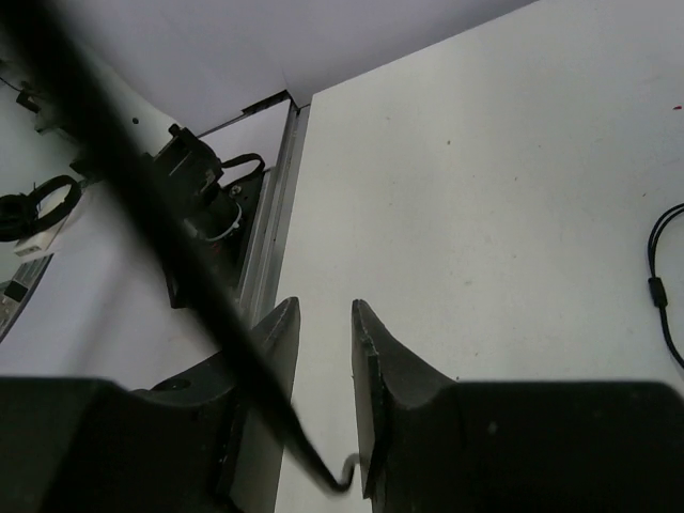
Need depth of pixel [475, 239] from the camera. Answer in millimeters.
385 mm or so.

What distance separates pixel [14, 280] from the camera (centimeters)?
It's 78.3 cm away.

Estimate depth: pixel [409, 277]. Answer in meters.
Roughly 0.393 m from the viewpoint.

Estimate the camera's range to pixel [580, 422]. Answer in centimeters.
3.3 cm or so.

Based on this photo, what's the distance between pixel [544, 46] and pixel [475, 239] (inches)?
It comes to 12.1 in.

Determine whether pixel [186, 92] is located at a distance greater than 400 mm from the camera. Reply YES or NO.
YES.

